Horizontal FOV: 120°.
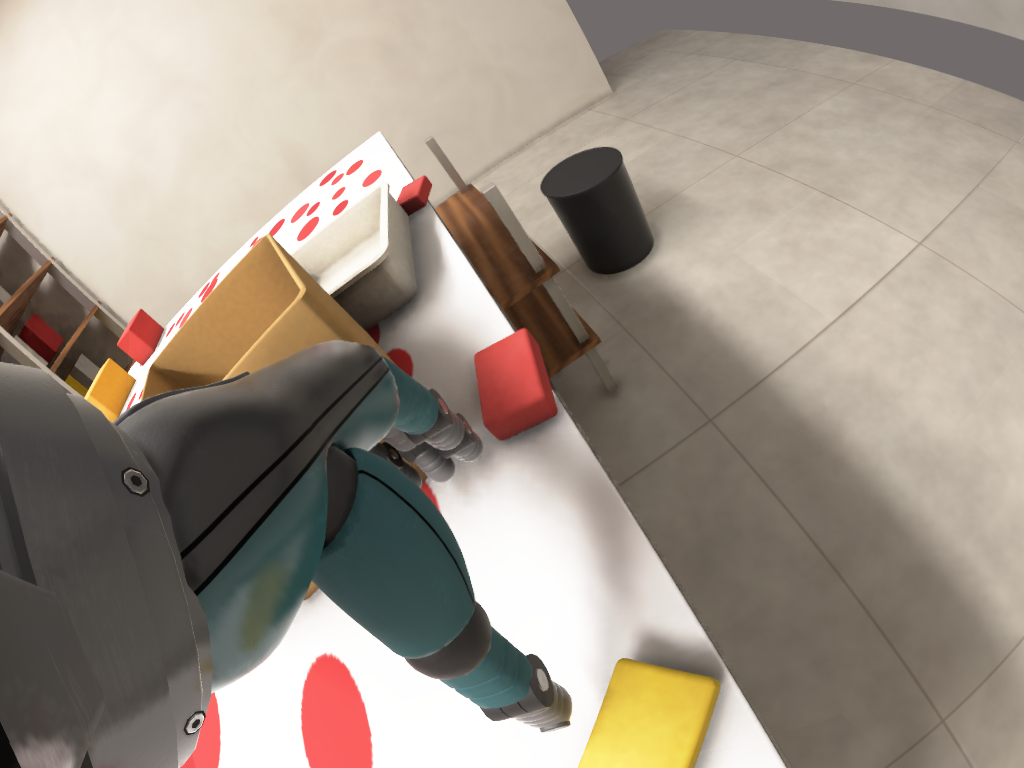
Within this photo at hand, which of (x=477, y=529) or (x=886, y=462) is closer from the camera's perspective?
(x=477, y=529)

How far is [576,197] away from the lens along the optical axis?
4.182 feet

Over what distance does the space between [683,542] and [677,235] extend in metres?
0.976

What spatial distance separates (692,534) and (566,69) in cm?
246.7

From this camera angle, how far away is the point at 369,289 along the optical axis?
0.368 m

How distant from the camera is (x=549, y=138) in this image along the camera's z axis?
2424 millimetres

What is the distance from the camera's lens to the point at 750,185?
141.4 cm

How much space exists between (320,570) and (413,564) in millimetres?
18

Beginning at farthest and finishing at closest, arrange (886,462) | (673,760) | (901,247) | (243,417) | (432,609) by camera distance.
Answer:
(901,247), (886,462), (673,760), (432,609), (243,417)

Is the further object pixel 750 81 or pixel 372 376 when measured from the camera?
pixel 750 81

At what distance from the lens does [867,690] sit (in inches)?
21.53

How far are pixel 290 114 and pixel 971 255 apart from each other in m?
2.756

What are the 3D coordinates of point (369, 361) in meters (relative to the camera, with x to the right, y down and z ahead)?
(-0.037, -0.006, 0.123)

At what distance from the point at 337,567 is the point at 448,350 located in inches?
9.67

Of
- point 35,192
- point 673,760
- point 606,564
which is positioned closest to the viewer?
point 673,760

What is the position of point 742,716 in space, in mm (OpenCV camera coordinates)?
(75, 109, 122)

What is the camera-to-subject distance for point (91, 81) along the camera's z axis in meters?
1.438

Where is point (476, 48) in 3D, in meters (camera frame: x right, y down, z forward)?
(-0.182, -1.719, 2.095)

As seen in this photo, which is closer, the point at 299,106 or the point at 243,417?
the point at 243,417

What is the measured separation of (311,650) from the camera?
224mm

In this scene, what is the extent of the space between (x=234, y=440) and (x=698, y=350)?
1.204 m

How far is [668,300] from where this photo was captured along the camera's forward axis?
1.302 metres

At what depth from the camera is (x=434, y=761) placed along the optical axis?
0.159 meters
